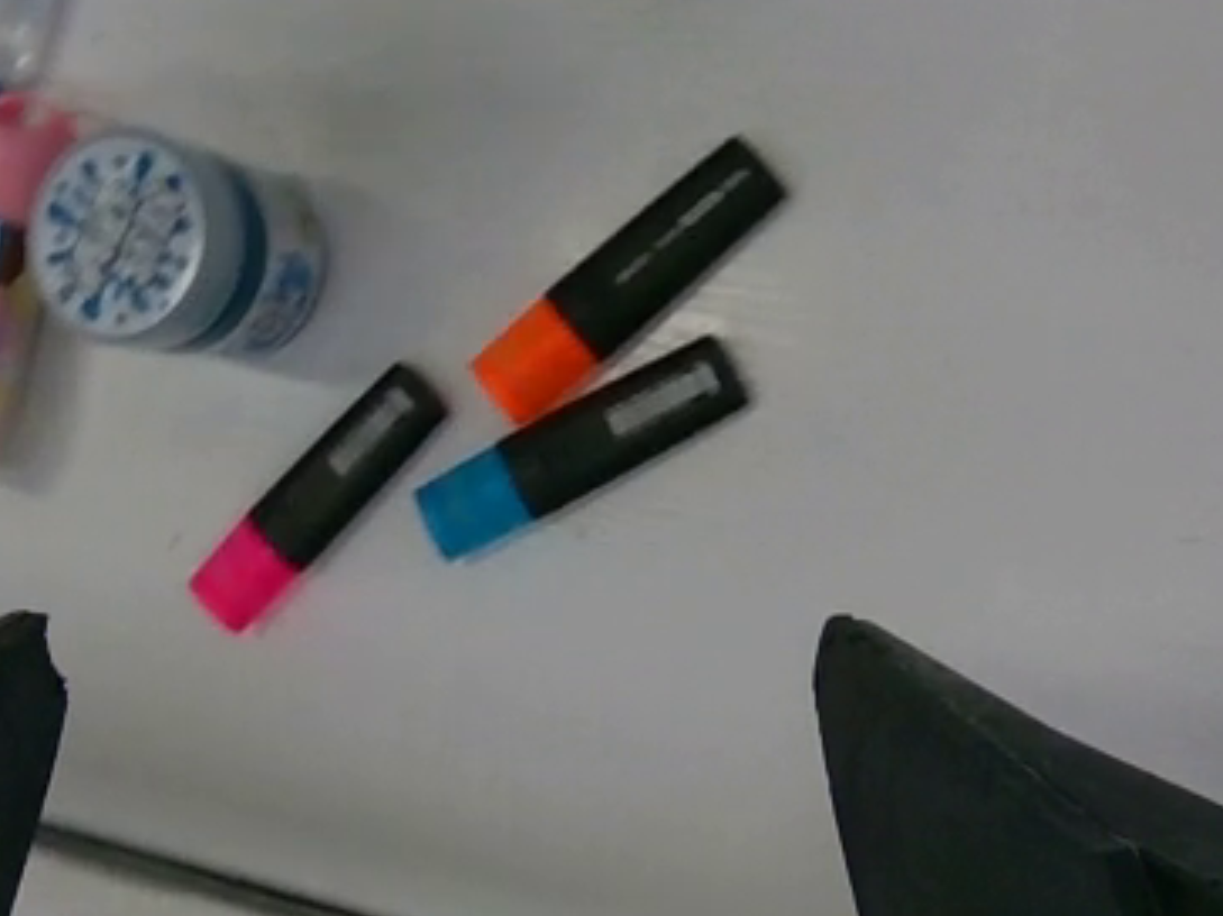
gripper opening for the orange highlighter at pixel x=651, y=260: 1.0 inches
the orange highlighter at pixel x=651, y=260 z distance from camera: 15.0 inches
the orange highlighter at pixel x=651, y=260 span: 4.1 inches
